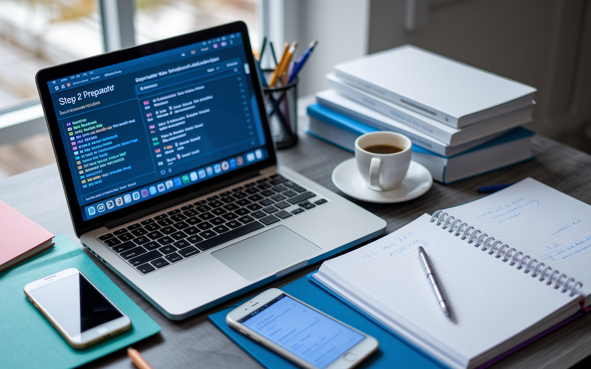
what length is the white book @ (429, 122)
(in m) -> 0.243 m
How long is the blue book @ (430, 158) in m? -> 0.267 m
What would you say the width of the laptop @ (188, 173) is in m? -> 0.321 m
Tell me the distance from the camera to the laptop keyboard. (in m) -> 0.866 m
